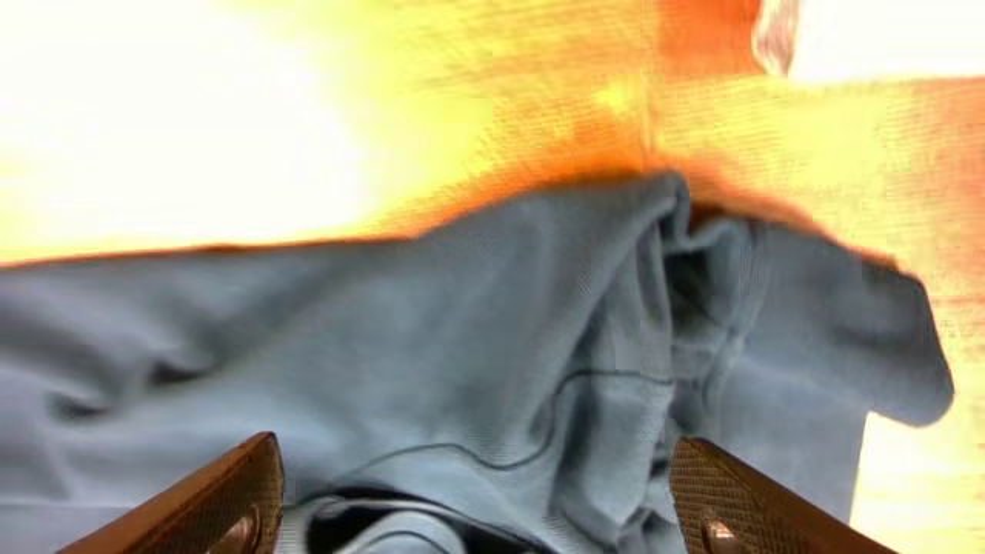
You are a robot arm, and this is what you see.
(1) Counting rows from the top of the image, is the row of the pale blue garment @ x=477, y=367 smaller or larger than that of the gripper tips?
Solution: The row number is smaller for the pale blue garment @ x=477, y=367.
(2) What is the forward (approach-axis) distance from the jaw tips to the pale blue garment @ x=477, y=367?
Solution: Looks like 10 centimetres.
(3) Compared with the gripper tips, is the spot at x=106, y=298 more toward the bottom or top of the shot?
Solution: The spot at x=106, y=298 is nearer the top of the shot than the gripper tips.
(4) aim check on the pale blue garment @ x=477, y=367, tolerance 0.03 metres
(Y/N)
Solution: N
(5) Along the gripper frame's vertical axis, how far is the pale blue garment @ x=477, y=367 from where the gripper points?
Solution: It's 5 centimetres down.
